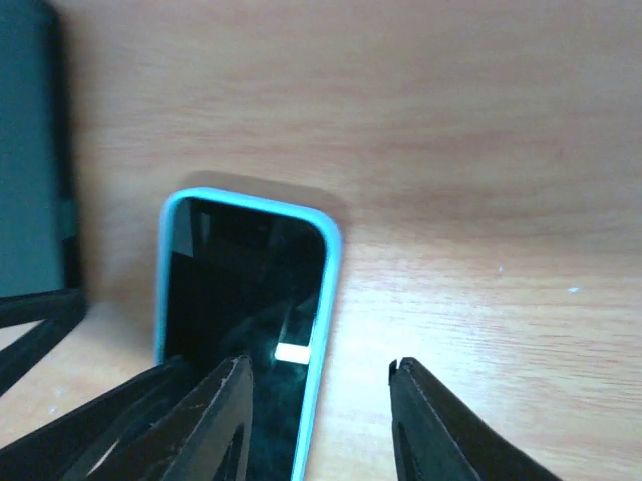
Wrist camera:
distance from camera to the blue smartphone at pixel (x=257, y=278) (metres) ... 0.159
